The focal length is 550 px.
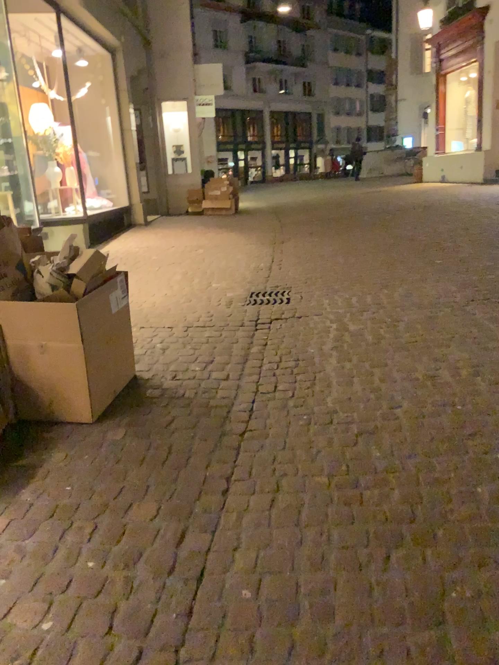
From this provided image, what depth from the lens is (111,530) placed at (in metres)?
1.98

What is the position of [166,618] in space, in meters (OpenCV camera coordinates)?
(-0.24, 0.86, 1.62)

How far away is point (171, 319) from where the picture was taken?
416 centimetres

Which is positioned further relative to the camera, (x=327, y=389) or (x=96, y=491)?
(x=327, y=389)

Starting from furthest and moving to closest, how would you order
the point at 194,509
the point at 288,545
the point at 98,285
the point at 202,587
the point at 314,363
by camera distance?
the point at 314,363 > the point at 98,285 > the point at 194,509 > the point at 288,545 > the point at 202,587

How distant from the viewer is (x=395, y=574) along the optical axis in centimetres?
164

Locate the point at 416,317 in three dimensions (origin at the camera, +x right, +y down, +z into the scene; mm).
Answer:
(1143, -57, 3771)

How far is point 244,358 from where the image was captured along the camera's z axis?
3398 millimetres

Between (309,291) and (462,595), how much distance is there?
328cm

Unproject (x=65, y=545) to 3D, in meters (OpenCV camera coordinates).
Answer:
(-0.64, 0.76, 1.91)

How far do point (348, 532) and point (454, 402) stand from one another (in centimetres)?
103

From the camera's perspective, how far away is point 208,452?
96.1 inches

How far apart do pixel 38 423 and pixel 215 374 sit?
991 millimetres

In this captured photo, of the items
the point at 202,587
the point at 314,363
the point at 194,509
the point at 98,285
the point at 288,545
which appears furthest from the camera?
the point at 314,363

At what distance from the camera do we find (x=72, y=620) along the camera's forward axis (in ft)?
5.31

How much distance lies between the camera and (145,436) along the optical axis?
2.59m

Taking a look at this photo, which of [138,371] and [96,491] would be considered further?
[138,371]

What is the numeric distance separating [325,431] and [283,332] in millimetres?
1341

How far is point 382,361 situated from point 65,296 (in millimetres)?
1745

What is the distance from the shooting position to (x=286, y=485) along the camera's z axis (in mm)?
2145

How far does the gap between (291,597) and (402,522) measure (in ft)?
1.56

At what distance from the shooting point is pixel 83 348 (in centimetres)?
260
